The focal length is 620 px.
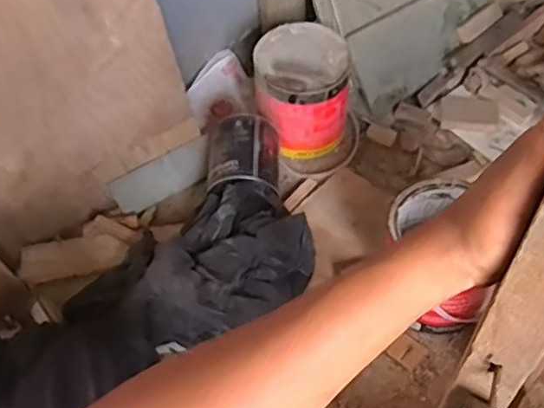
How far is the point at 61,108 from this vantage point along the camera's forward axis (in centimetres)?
87.6

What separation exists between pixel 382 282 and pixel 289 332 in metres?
0.057

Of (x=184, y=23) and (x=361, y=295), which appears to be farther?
(x=184, y=23)

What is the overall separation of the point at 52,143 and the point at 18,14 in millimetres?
184

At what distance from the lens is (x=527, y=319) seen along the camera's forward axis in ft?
1.048

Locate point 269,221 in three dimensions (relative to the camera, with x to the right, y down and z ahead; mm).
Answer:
(-1, 25, 861)

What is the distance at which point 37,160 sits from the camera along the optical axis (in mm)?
892

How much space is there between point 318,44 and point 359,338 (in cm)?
74.1

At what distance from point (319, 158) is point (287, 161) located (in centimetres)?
5.5

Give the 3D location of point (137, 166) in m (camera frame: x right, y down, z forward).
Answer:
(-0.208, -0.057, 0.991)

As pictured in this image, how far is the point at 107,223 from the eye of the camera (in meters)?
0.965

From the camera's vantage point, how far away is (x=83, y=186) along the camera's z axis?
3.129ft

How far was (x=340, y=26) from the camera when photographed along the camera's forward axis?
1034 mm

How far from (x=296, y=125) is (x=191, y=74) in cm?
21.9

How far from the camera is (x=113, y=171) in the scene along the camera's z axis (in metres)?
0.972

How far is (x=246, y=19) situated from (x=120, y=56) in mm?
276

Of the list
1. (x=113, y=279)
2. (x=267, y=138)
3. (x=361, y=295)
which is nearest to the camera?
(x=361, y=295)

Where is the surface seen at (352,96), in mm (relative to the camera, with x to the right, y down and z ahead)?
(143, -186, 1080)

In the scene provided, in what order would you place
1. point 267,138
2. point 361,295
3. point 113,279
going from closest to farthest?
point 361,295 → point 113,279 → point 267,138

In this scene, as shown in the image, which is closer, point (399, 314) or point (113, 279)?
point (399, 314)

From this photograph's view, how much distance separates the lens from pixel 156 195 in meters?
1.011

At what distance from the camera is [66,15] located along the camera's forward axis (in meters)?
0.811

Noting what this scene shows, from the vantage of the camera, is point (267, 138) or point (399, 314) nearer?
point (399, 314)
